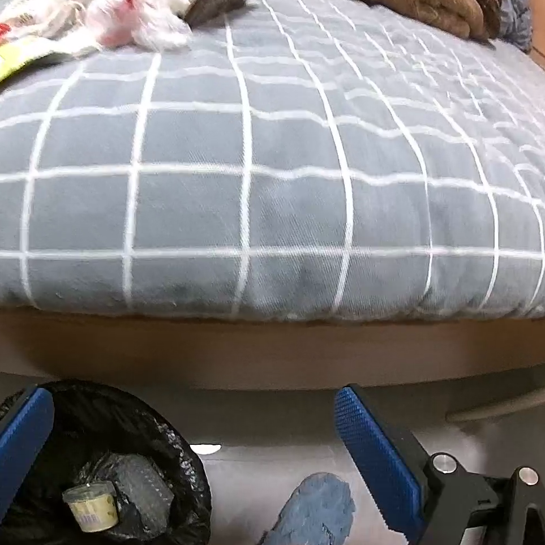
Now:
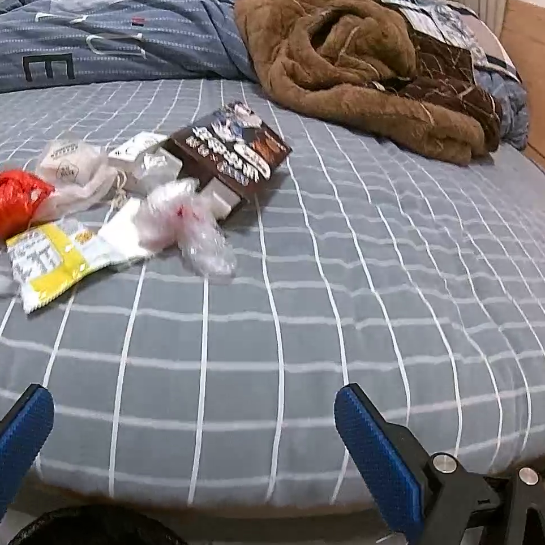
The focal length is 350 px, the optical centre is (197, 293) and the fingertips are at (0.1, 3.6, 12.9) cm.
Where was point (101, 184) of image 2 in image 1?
[56, 16]
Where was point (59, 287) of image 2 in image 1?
out of view
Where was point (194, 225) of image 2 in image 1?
[146, 10]
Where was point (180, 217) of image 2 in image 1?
[130, 5]
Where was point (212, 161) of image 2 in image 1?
out of view
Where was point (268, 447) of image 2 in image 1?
[234, 205]
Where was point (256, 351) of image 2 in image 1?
[213, 96]
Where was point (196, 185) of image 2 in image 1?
out of view
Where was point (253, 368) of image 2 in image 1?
[209, 107]
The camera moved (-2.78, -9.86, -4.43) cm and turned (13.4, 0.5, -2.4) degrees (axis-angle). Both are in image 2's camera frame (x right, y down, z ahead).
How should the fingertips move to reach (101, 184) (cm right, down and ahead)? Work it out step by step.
Match in image 1: (56, 16)
Lens distortion: too large to triangulate
Estimated depth ≈ 33.2 cm
Right of the camera ≈ -9.7 cm
Down from the camera ≈ -10.9 cm
From the fingertips = (right, down, depth) − fingertips = (-9.7, -10.9, 33.2) − (0.1, 3.6, 12.9) = (-9.8, -14.5, 20.3) cm
Between the fingers? no
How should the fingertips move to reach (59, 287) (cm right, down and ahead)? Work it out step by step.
Match in image 1: out of view, so can't triangulate
Estimated depth ≈ 24.0 cm
Right of the camera ≈ -10.0 cm
Down from the camera ≈ -0.4 cm
From the fingertips = (right, down, depth) − fingertips = (-10.0, -0.4, 24.0) − (0.1, 3.6, 12.9) = (-10.1, -4.0, 11.1) cm
Between the fingers? no
